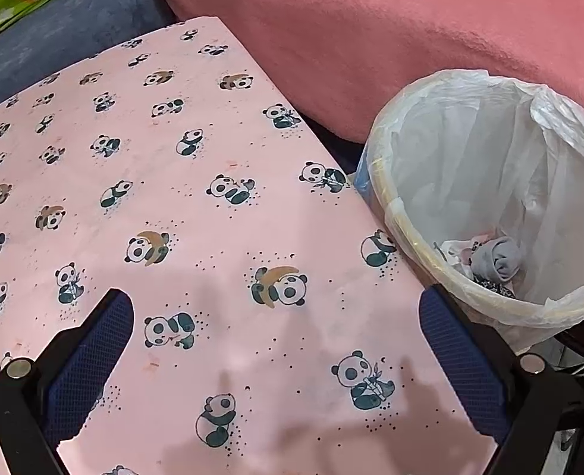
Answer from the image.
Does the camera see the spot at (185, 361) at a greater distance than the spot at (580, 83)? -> no
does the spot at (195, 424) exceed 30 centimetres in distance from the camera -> no
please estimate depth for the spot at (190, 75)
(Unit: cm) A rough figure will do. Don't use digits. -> thirty-six centimetres
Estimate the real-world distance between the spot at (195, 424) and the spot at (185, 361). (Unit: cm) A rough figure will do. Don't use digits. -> four centimetres
